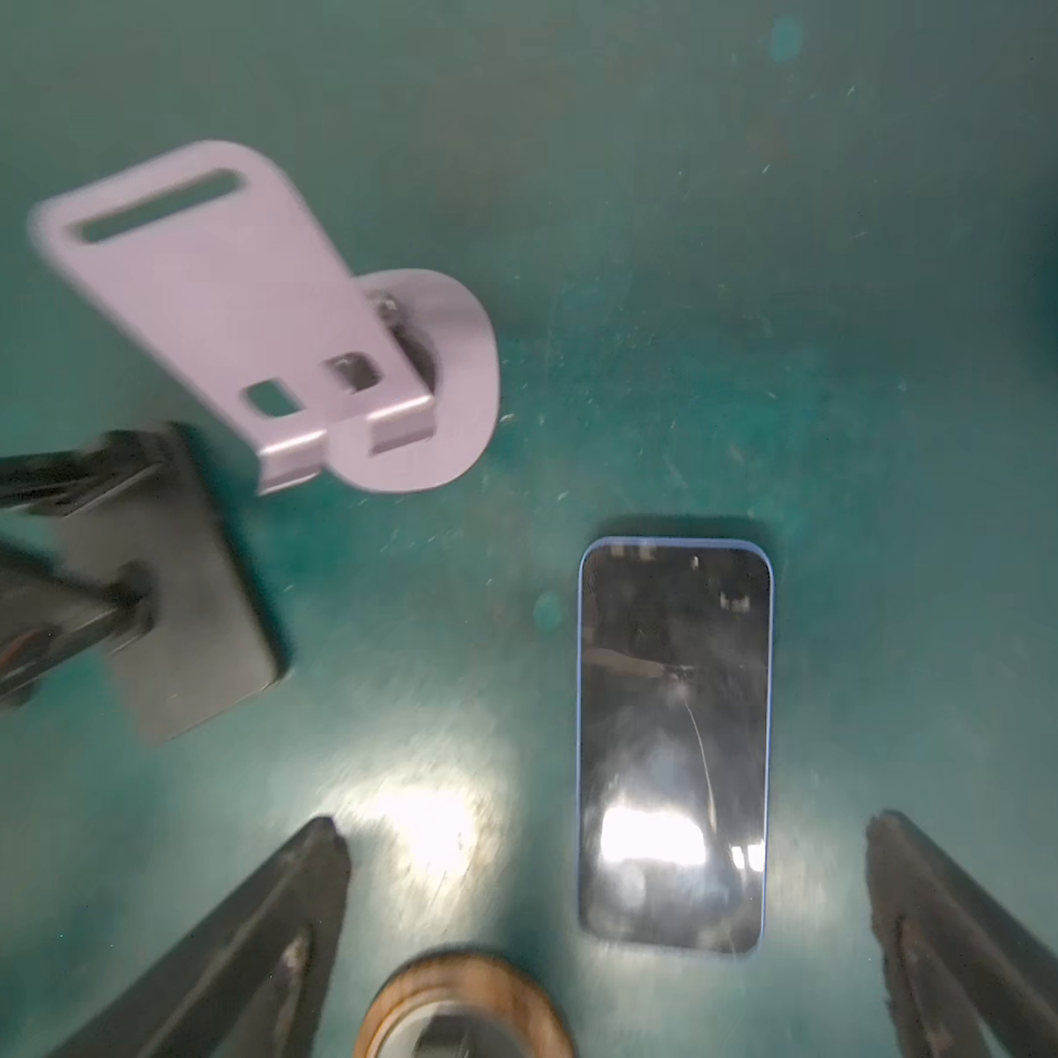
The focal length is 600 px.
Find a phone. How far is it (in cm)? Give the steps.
Location: (674, 600)
Opposite edges: (667, 945), (677, 539)
Size in pixels = sqrt((677 - 667)**2 + (945 - 539)**2) = 406 px
Actual size ~ 14.8 cm
Distance = focal length * actual size / size in pixels = 600 * 14.8 / 406 = 21.9 cm
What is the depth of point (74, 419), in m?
0.269
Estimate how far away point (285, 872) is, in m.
0.082
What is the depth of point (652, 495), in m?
0.234
